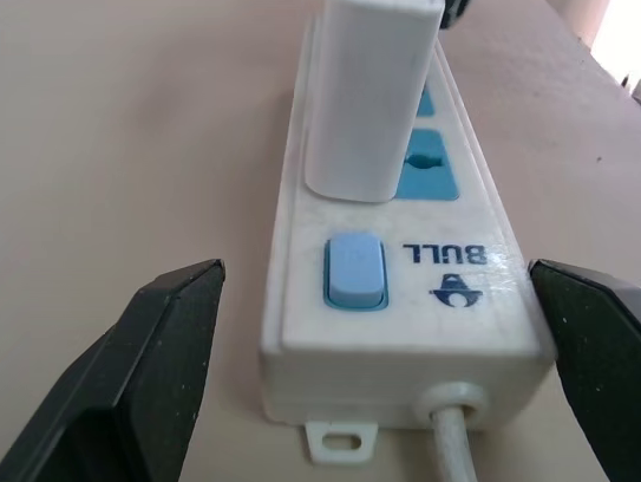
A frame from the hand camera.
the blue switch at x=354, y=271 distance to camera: 9.6 cm
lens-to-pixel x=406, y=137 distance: 10.2 cm
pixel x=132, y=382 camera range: 6.1 cm
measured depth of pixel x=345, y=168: 10.8 cm
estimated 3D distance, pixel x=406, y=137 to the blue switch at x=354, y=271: 3.2 cm
